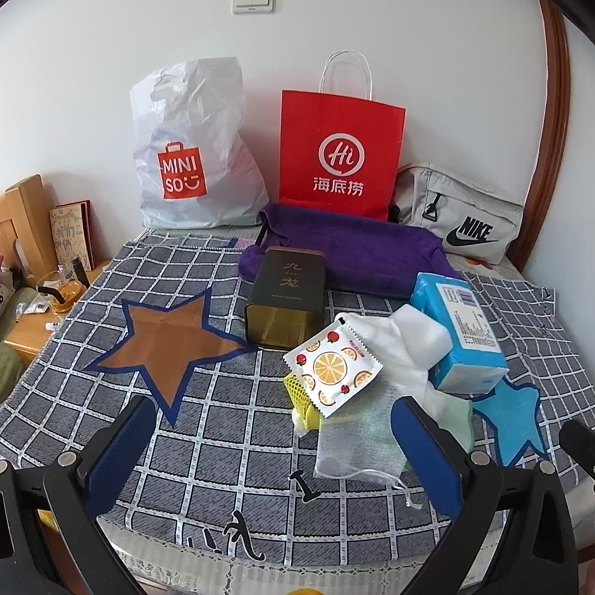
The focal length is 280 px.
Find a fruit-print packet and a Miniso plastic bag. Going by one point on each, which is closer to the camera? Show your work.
Fruit-print packet: at (333, 364), depth ≈ 22.3 cm
Miniso plastic bag: at (198, 174), depth ≈ 41.3 cm
Comparison: 22.3 < 41.3
Answer: fruit-print packet
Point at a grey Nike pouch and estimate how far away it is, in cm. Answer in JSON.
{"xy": [475, 219], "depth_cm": 46.1}
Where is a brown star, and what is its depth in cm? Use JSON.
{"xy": [163, 346], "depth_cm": 30.5}
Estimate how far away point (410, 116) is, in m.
0.458
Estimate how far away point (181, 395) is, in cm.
26.0
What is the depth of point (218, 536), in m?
0.164
